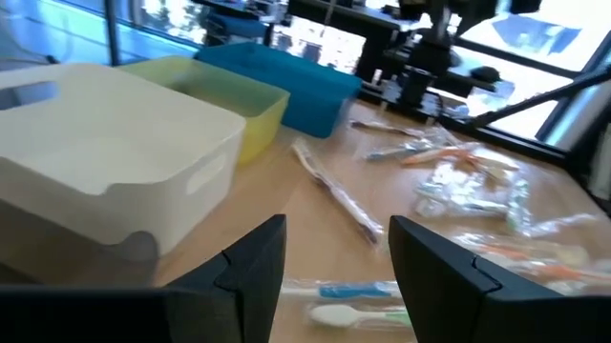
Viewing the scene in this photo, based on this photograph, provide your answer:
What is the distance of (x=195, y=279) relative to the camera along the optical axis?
0.061 m

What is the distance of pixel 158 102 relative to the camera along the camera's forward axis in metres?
0.317

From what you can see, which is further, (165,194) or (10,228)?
(10,228)

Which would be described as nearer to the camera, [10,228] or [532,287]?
[532,287]

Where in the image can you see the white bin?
(105, 181)

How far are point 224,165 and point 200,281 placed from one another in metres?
0.223

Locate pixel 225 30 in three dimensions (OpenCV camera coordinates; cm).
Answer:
(-79.5, -138.8, 296.4)

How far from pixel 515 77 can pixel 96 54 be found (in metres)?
3.812

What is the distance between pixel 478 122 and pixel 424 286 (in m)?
0.700

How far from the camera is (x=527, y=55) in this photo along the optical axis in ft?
9.256

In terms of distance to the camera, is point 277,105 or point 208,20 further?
point 208,20

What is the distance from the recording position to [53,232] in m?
0.239

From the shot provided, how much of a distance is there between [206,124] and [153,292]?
298 millimetres

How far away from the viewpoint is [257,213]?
310 millimetres

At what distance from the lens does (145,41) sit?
332.7 cm

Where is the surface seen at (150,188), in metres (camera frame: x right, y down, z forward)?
(-0.098, 0.008, 0.191)

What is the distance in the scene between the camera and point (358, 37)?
1046mm

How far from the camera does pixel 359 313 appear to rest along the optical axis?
0.738 ft
